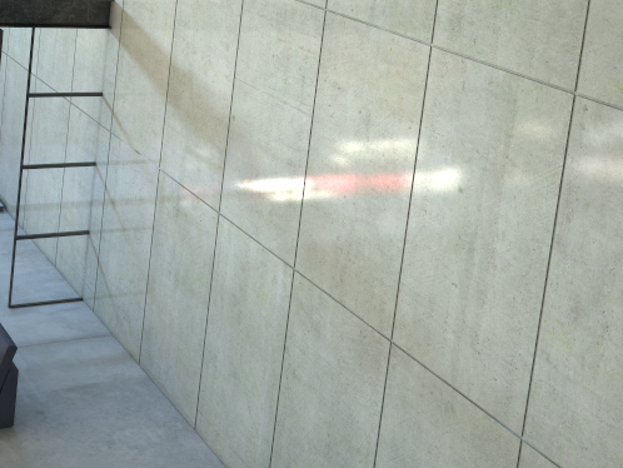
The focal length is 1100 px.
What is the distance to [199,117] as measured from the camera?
36.5 feet

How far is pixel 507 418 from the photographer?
775 centimetres

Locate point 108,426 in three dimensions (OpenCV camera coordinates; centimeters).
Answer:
(-204, 187, 1150)

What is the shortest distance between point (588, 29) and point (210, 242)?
5.29m

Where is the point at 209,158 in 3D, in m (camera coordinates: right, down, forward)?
(-1.01, -0.74, 10.99)

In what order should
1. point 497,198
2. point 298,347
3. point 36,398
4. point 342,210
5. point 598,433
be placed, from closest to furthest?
point 598,433 → point 497,198 → point 342,210 → point 298,347 → point 36,398

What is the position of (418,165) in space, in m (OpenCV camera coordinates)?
(0.78, -0.50, 8.24)

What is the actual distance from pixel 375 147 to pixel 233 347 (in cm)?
305

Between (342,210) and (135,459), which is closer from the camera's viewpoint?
(342,210)

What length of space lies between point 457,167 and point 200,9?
4.10 m

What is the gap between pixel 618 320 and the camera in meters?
6.85

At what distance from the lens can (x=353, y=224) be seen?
9.01 meters

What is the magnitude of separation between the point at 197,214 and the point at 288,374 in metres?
2.09

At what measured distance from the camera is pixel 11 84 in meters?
16.2

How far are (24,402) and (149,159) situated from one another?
9.17ft

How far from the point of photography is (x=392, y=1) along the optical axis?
830 cm

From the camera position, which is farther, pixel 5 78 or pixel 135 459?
pixel 5 78

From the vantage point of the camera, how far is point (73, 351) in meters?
12.8

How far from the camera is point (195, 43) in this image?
36.3 ft

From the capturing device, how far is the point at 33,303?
45.1 feet

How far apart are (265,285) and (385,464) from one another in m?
2.04

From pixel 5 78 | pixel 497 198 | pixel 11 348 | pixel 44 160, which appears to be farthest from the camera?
pixel 5 78

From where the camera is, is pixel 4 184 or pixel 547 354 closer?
pixel 547 354
